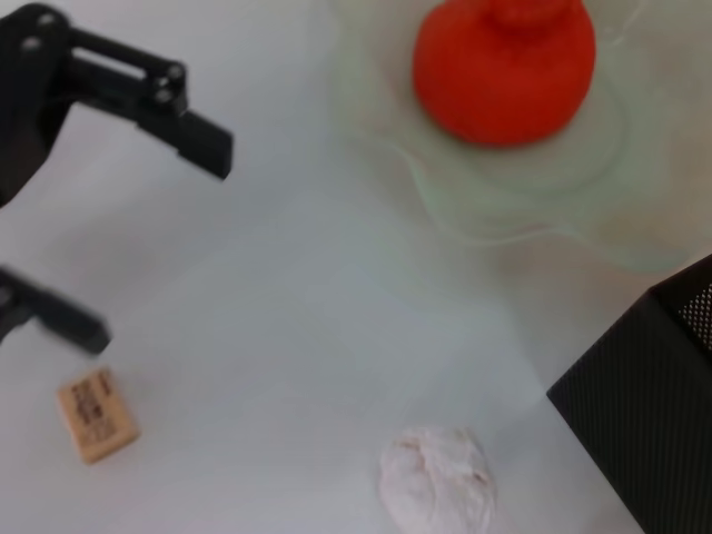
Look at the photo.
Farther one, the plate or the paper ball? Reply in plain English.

I think the plate.

